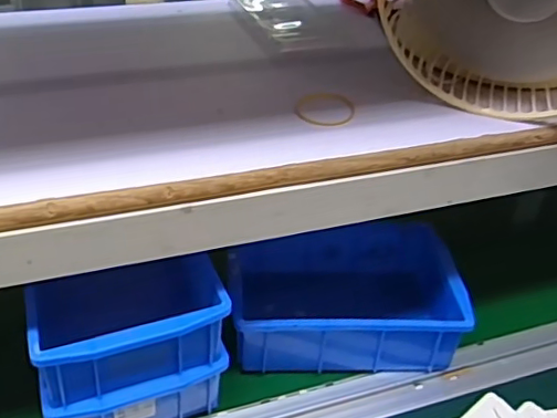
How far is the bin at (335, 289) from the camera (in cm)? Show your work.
Opposite edges: (231, 303), (470, 297)
Real span ≈ 21.8 cm
Span in the image = √((470 - 231)² + (303 - 297)²) = 239 px
Focal length ≈ 620 px
Depth = focal length × real span / span in the image = 620 × 21.8 / 239 = 56.6 cm
